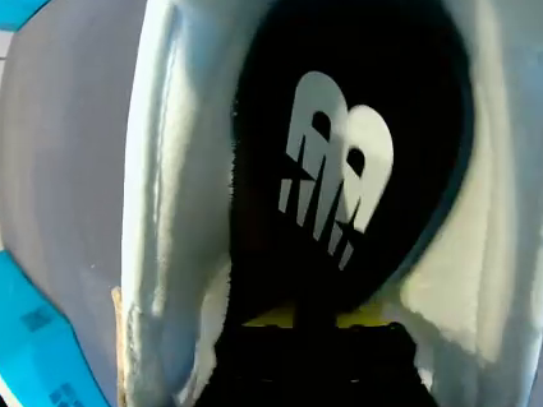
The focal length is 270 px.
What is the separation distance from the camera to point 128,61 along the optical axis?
148 mm

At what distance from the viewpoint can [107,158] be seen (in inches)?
6.52

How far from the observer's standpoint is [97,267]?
0.634 ft

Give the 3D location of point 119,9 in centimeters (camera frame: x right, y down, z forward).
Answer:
(-12.9, -14.7, 14.6)

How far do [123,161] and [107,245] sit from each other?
6.9 cm

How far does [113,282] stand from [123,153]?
10.6 cm

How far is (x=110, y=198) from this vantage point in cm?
17.1

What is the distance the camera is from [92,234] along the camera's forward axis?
0.613 ft

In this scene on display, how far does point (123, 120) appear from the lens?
0.511 ft

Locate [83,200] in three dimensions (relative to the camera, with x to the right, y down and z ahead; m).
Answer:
(-0.157, -0.001, 0.184)

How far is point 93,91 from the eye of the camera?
6.42 inches

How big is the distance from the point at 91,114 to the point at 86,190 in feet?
0.194

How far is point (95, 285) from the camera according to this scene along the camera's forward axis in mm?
201

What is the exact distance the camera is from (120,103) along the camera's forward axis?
15.5cm

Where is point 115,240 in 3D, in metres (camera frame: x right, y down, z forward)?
(-0.118, 0.028, 0.177)
